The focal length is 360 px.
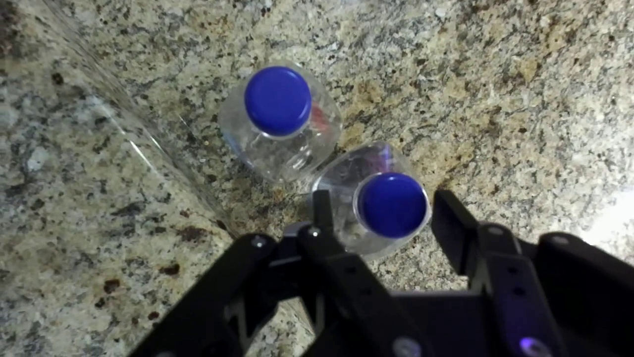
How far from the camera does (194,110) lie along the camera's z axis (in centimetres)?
33.5

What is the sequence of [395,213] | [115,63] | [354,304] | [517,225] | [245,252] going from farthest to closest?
[517,225]
[115,63]
[395,213]
[245,252]
[354,304]

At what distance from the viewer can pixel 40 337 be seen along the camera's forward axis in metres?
0.211

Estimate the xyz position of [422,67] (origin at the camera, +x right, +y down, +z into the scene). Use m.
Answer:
(0.099, -0.108, 0.351)

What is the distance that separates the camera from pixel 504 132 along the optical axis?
1.166 feet

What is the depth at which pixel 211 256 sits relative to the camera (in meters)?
0.218

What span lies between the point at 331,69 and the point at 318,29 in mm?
40

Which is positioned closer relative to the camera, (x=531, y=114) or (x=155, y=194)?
(x=155, y=194)

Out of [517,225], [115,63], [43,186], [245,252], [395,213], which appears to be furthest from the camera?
[517,225]

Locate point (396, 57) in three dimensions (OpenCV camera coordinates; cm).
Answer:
(7.4, -11.8, 35.0)

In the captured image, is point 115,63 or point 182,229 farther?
point 115,63

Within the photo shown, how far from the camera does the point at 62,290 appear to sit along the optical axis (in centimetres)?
21.2

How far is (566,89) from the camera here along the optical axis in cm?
36.1

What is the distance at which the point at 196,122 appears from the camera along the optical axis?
335 millimetres

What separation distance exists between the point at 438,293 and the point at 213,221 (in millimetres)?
161

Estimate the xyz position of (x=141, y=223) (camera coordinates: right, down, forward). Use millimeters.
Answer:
(-106, 26, 216)

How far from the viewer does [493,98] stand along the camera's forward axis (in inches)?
14.00

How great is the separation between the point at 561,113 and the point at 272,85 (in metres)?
0.330

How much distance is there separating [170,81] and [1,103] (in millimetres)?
139

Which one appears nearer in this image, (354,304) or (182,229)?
(354,304)

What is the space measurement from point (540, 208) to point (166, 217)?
33.8 cm

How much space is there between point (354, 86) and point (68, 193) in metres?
0.244

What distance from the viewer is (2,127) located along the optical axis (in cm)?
21.2
